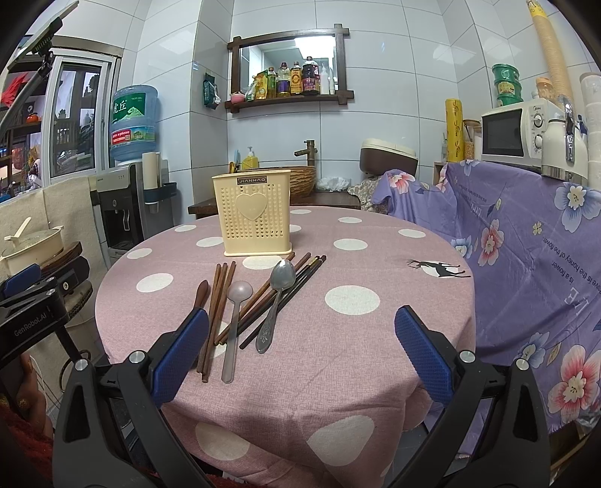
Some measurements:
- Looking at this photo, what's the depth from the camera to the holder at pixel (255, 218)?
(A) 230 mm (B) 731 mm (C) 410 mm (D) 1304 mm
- C
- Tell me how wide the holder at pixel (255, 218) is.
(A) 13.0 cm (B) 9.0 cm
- A
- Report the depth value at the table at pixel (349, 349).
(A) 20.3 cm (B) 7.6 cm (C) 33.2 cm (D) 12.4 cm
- A
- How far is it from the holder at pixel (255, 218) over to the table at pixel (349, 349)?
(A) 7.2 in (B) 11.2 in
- B
